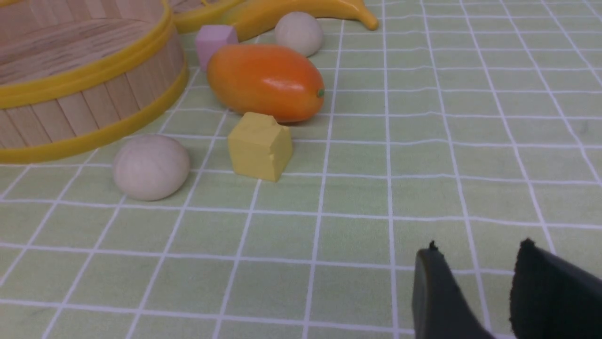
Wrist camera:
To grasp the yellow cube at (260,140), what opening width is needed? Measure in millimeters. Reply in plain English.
It's about 52 mm across.

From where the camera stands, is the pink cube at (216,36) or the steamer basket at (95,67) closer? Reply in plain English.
The steamer basket is nearer.

